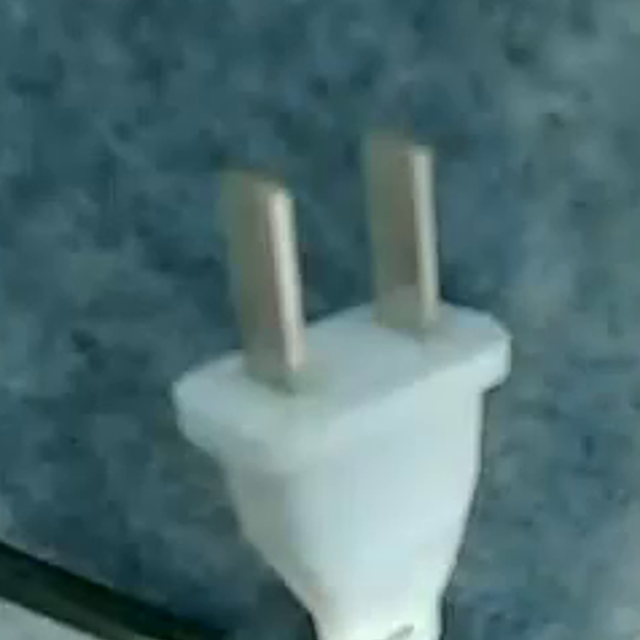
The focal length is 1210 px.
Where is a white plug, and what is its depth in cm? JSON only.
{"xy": [340, 423], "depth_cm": 8.5}
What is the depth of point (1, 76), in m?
0.091
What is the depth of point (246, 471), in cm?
8.8
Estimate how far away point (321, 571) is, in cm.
9.2
